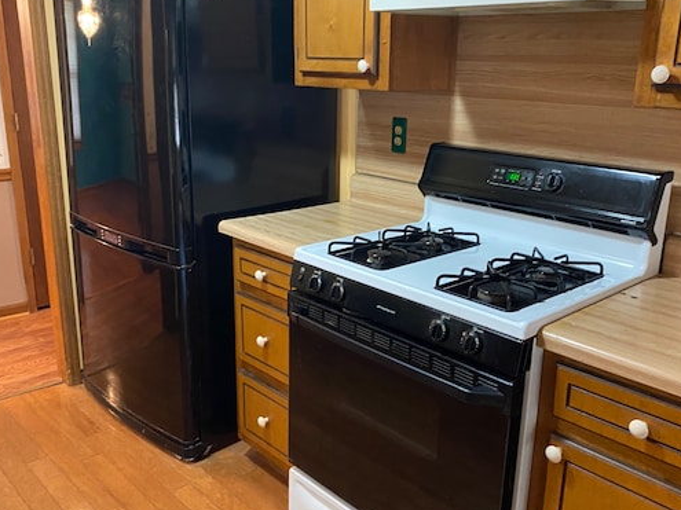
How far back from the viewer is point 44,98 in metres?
2.69

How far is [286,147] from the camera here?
2379mm

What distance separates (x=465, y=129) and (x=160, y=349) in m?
1.30

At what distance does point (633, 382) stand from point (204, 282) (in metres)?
1.47

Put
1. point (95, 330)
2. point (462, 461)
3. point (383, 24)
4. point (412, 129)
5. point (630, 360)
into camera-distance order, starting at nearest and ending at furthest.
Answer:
1. point (630, 360)
2. point (462, 461)
3. point (383, 24)
4. point (412, 129)
5. point (95, 330)

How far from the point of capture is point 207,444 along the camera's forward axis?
7.93ft

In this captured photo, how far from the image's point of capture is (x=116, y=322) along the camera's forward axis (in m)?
2.54

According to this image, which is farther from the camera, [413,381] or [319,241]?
[319,241]

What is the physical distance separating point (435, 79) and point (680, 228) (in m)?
0.85

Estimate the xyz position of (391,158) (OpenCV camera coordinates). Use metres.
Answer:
(0.18, -0.34, 2.35)

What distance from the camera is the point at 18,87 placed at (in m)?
3.59

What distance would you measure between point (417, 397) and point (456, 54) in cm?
113

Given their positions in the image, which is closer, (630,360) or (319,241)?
(630,360)

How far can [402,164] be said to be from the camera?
2309 mm

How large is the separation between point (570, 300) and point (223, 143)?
4.15ft

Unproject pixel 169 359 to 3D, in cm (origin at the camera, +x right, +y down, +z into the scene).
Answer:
(-60, 37, 233)

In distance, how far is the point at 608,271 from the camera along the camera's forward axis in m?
1.66

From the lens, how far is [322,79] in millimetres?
2123

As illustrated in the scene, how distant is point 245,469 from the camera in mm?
2380

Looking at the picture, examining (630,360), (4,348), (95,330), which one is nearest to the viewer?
(630,360)

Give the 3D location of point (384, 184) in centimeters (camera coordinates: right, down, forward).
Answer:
(16, -25, 238)

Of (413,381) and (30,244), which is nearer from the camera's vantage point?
(413,381)

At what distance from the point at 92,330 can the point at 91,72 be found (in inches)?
40.2
